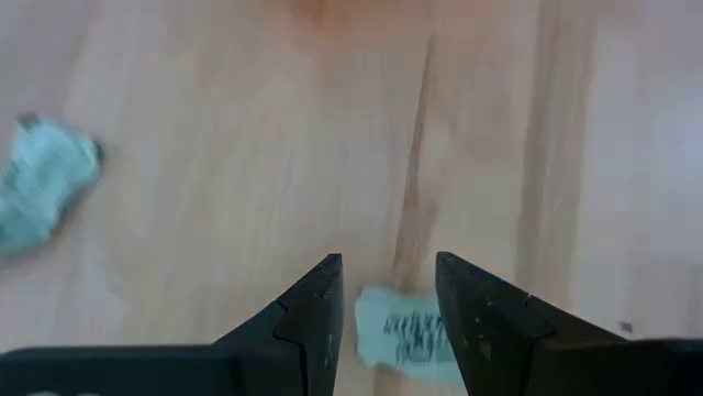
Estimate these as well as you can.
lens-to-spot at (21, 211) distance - 129 mm.
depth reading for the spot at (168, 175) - 138 mm.
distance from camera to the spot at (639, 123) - 153 mm.
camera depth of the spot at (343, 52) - 152 mm.
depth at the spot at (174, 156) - 140 mm.
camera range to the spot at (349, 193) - 141 mm.
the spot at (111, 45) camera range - 147 mm.
